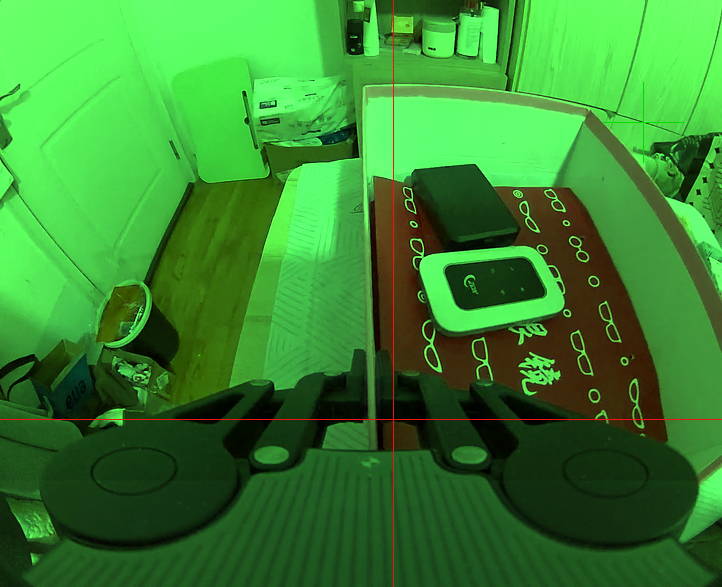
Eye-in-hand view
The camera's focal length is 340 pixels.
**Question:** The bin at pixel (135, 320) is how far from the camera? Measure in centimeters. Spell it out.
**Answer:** Seventy-nine centimetres

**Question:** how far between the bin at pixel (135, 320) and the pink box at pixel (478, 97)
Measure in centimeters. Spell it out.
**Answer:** Ninety-six centimetres

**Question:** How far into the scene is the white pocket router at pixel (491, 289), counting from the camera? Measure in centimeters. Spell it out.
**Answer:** Twenty-one centimetres

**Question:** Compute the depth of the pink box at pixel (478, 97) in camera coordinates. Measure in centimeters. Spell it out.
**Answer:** Twenty-four centimetres

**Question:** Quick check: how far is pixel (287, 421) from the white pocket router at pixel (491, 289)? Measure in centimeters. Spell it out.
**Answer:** Eighteen centimetres

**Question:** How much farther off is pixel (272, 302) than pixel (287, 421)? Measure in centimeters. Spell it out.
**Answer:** Nineteen centimetres

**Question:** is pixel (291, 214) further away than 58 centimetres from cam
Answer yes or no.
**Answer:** No

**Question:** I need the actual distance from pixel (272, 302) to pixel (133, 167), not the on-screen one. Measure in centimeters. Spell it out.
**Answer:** One hundred nineteen centimetres

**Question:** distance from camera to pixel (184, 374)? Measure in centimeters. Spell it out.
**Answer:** Ninety-three centimetres

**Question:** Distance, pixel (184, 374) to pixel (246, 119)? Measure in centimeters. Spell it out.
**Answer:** Ninety-nine centimetres

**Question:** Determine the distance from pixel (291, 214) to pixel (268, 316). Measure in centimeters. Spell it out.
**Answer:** Ten centimetres

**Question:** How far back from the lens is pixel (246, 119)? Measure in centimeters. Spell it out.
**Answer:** One hundred twenty-one centimetres

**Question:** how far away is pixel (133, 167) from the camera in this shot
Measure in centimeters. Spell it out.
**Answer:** One hundred two centimetres

